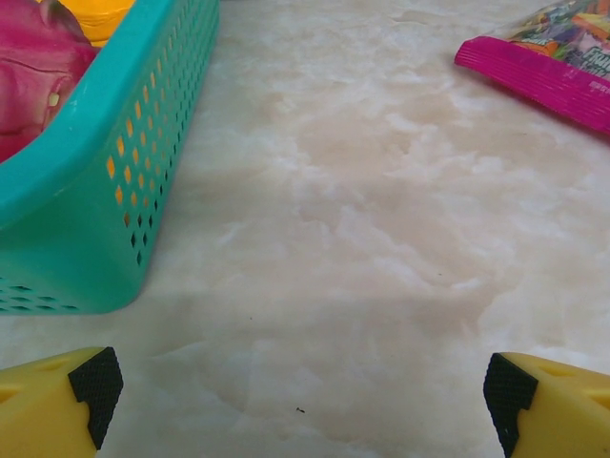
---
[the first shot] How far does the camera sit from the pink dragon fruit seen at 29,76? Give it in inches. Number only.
6.6
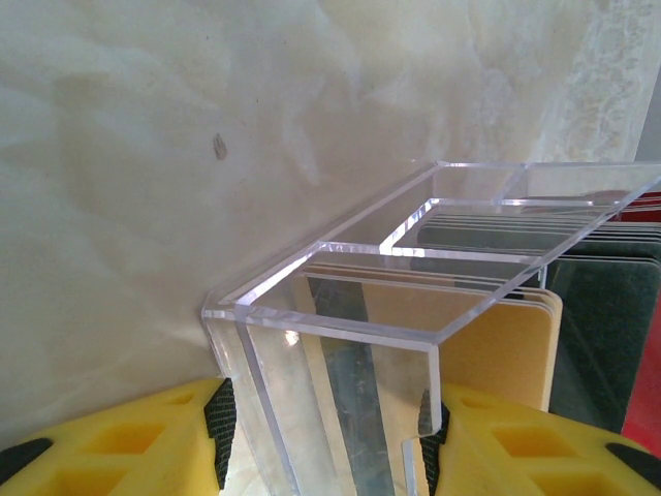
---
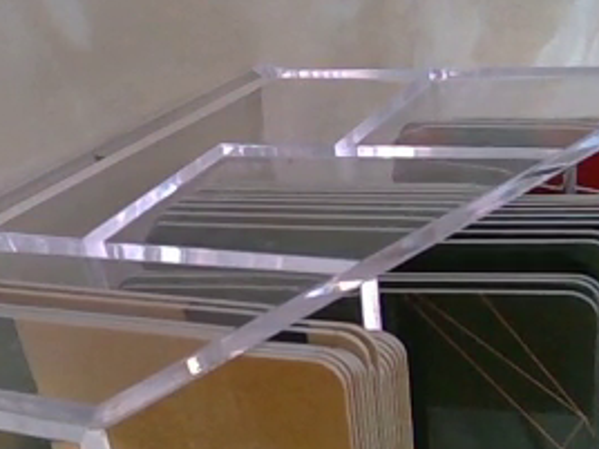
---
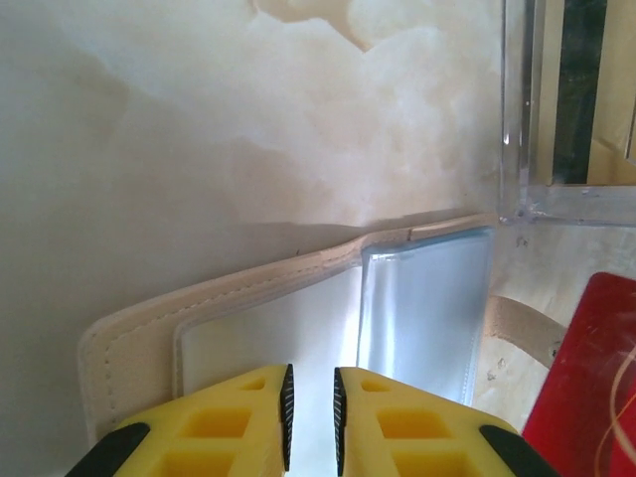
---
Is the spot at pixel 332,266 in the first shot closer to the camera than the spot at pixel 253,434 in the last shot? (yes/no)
No.
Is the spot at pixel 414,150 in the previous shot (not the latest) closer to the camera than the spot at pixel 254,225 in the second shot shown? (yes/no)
No.
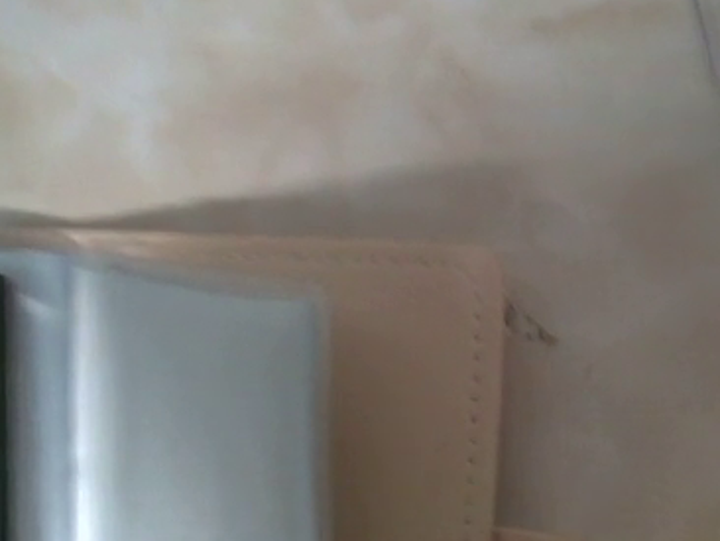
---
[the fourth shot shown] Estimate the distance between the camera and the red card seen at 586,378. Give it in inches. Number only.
4.2
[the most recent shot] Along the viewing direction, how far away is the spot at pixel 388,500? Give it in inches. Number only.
4.7
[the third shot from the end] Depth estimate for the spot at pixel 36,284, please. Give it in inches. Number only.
3.9
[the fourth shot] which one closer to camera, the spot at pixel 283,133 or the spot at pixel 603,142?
spot at pixel 283,133
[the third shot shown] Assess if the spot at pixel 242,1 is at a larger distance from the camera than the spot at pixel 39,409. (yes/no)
Yes.
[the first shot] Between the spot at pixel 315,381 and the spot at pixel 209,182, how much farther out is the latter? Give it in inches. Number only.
2.9
